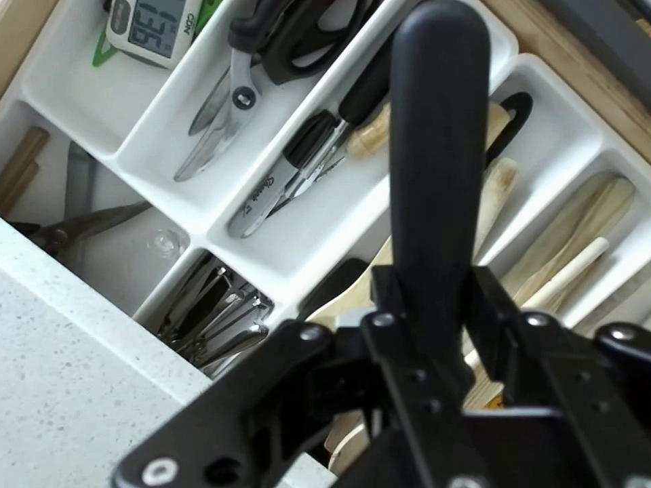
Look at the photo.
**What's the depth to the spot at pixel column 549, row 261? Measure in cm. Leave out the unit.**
40.7

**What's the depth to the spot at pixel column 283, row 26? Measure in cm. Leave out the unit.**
37.0

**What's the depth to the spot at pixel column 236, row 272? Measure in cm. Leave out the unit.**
42.8

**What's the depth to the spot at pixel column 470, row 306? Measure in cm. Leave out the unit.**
16.5

